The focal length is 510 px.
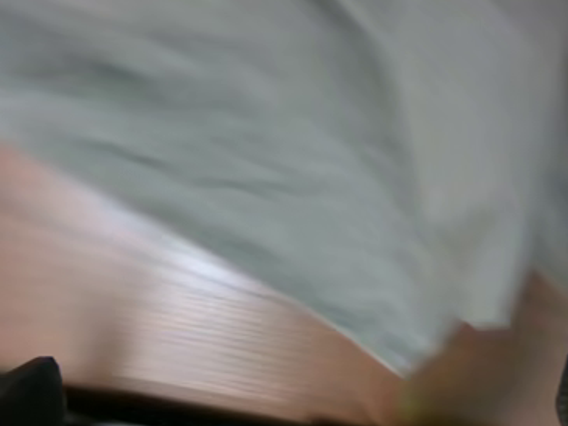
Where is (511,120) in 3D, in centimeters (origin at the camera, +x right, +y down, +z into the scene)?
(12.1, -4.9, 26.2)

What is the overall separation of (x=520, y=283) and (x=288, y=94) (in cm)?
19.1

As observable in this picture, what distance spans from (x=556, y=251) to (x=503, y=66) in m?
0.125

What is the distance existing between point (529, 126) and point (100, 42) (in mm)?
223

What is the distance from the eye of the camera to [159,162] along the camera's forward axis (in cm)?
27.4

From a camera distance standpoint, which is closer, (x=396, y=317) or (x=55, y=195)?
(x=55, y=195)

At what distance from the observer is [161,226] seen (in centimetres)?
29.3

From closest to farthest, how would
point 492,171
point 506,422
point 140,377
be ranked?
point 492,171
point 140,377
point 506,422

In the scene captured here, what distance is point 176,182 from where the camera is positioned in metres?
0.279

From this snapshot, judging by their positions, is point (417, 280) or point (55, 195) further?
point (417, 280)

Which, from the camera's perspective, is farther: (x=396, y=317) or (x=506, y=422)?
(x=506, y=422)

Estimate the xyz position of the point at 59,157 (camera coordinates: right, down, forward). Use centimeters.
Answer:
(-11.9, -2.9, 27.2)

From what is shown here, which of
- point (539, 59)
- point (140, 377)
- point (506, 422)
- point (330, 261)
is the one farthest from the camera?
point (506, 422)

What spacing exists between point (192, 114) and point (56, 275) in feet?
0.445

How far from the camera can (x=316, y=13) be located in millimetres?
236

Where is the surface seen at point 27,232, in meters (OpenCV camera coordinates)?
(-0.147, 0.011, 0.295)

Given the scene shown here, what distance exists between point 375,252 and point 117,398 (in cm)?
21.2

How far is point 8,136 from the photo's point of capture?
0.875 ft

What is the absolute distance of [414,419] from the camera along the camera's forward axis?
376 millimetres

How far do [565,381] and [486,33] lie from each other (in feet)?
0.640

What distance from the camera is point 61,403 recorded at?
9.7cm

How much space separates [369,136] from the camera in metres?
0.266

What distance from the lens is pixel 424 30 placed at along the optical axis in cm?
23.9
